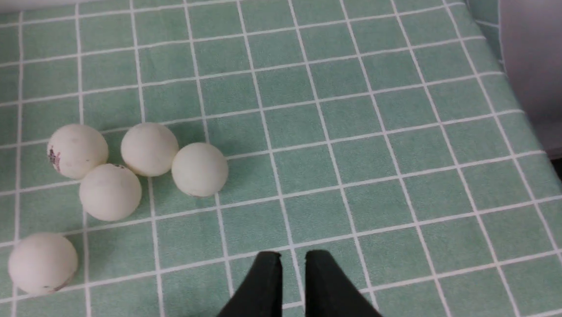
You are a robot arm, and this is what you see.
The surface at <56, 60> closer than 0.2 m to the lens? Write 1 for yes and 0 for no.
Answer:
0
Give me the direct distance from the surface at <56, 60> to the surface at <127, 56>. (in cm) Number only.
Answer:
6.2
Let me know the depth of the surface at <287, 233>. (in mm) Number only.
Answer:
314
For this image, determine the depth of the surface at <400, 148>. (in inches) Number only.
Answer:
13.2
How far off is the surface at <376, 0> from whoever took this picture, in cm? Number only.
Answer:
39.2
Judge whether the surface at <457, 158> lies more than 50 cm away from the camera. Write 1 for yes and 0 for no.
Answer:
0
